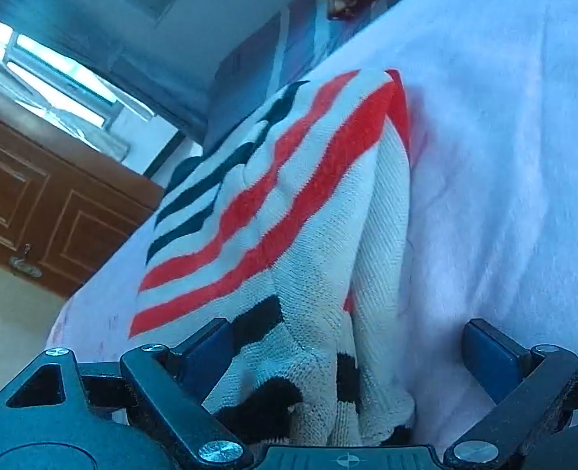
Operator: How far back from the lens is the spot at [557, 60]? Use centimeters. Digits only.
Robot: 16.2
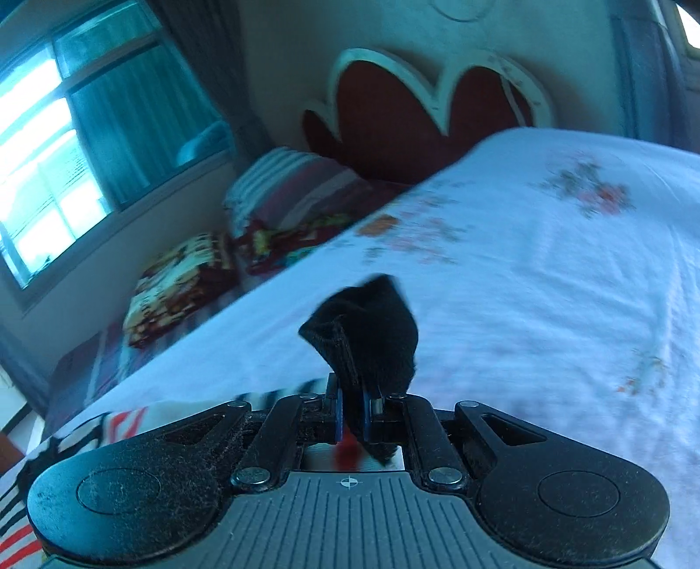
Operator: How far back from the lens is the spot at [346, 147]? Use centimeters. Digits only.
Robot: 145.0
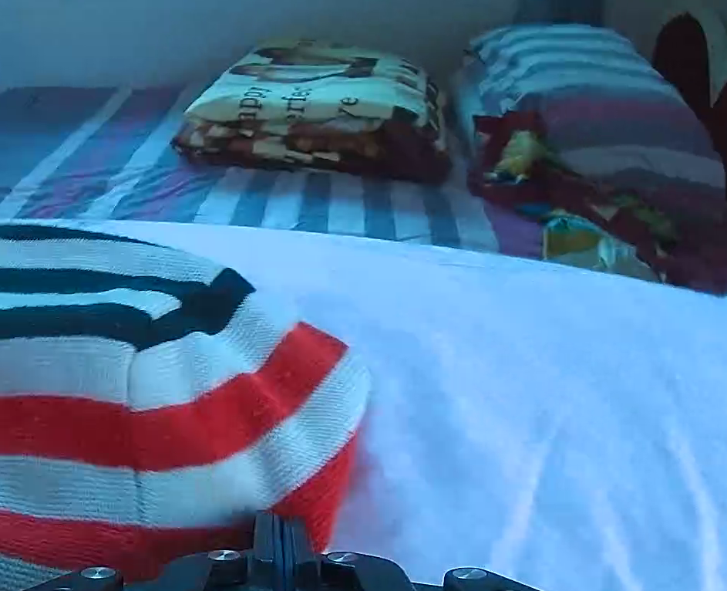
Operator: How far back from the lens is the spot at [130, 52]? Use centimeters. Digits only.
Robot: 147.5
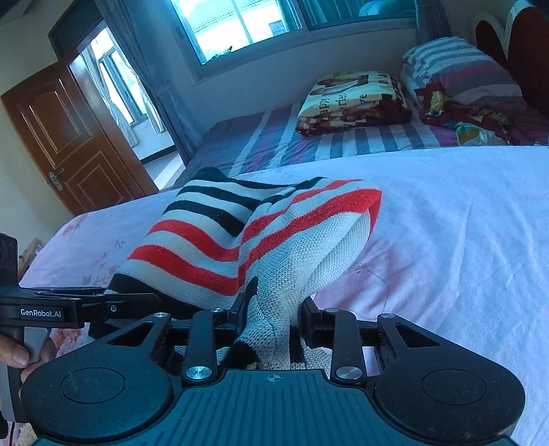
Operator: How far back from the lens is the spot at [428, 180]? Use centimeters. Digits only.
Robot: 26.2
